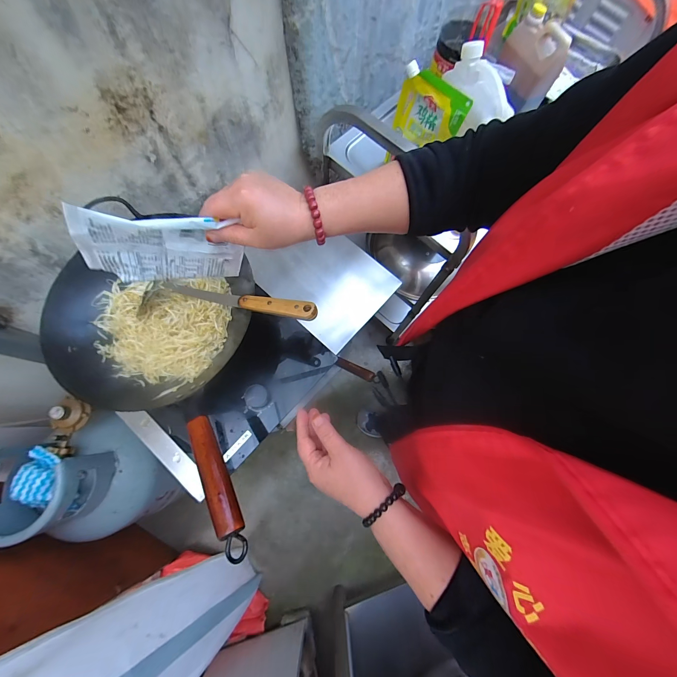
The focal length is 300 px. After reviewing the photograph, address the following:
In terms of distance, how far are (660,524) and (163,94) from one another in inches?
30.39

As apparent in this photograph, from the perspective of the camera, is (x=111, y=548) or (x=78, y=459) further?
(x=111, y=548)

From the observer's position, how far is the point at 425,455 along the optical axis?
0.298 m

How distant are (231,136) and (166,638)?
1067 millimetres

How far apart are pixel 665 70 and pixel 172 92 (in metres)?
0.660

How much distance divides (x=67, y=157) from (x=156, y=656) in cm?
91.8

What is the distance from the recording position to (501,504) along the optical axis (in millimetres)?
196

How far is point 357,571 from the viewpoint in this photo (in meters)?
1.098

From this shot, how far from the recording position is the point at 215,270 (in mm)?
392

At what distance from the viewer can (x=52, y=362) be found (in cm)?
45.7

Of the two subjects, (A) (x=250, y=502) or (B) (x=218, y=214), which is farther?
(A) (x=250, y=502)

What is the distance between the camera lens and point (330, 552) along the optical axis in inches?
43.88

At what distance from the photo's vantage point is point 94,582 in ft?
2.333

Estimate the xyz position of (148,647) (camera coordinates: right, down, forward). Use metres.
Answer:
(-0.361, 0.587, 0.573)

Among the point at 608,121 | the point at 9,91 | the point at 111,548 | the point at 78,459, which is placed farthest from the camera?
the point at 111,548

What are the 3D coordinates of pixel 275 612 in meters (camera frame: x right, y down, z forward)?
(-0.216, 0.944, 1.039)

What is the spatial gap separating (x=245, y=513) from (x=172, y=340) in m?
0.908

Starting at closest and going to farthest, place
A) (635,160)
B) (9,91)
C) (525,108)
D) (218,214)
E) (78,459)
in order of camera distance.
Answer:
(635,160) → (218,214) → (9,91) → (78,459) → (525,108)

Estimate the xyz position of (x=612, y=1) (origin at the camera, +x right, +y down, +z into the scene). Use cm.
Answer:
(83.0, -102.0, 91.5)

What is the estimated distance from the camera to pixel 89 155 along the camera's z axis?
1.646ft

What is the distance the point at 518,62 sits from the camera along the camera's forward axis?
0.670m

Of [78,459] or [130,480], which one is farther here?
[130,480]

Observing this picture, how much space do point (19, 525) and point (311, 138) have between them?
41.58 inches
